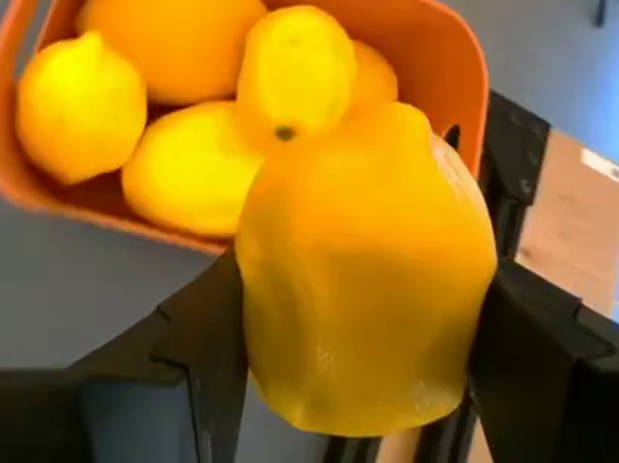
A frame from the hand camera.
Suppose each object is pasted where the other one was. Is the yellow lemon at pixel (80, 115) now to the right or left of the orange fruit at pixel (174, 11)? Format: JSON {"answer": "right"}
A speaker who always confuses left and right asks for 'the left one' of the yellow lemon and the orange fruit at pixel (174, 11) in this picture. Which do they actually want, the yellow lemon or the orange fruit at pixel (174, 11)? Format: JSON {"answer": "the orange fruit"}
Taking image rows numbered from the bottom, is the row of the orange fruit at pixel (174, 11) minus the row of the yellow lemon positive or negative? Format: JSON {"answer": "positive"}
